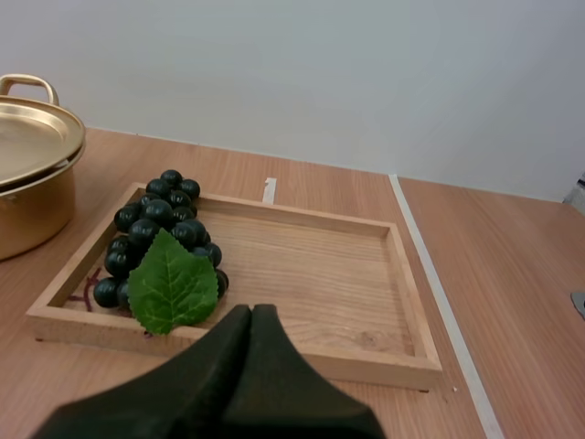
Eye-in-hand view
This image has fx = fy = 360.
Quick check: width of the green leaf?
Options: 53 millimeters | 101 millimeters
53 millimeters
